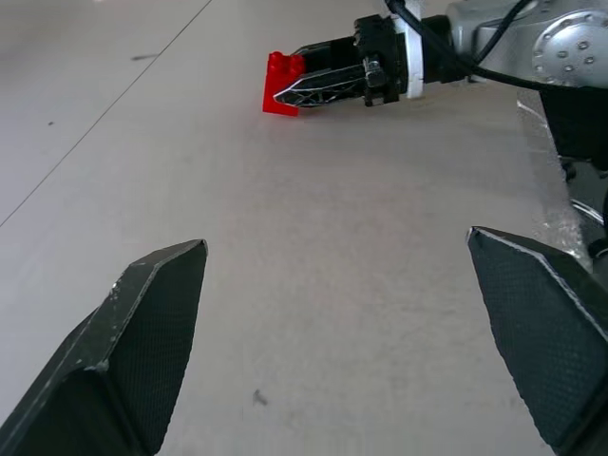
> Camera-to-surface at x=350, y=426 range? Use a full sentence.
The camera sees the surface at x=350, y=426 at a depth of 17.3 cm.
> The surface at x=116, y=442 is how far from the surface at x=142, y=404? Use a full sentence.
The Euclidean distance from the surface at x=142, y=404 to the surface at x=116, y=442 measures 0.7 cm.
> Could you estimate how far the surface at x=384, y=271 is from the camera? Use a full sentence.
Relative to the camera, the surface at x=384, y=271 sits at a depth of 22.4 cm.
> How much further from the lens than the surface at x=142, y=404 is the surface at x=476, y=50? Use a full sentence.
The depth of the surface at x=476, y=50 exceeds that of the surface at x=142, y=404 by 19.1 cm.
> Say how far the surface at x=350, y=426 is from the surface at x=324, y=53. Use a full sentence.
As the crow flies, the surface at x=350, y=426 to the surface at x=324, y=53 is 25.6 cm.
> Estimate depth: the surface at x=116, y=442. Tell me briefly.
The surface at x=116, y=442 is at a depth of 6.3 cm.
